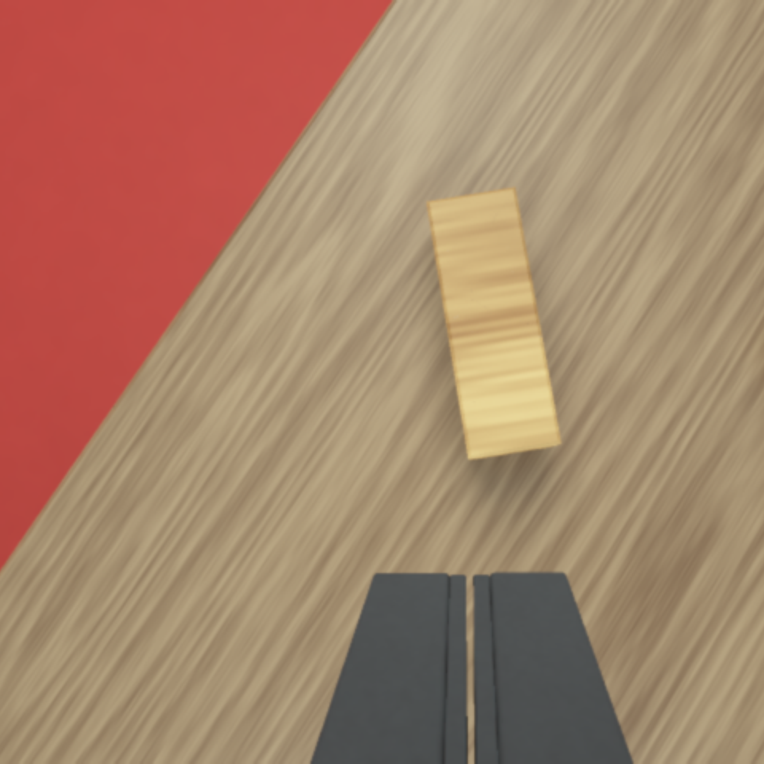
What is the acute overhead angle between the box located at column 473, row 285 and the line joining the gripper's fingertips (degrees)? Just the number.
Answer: 81
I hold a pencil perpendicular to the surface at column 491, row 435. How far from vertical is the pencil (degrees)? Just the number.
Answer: 0
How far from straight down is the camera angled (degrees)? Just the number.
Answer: 9
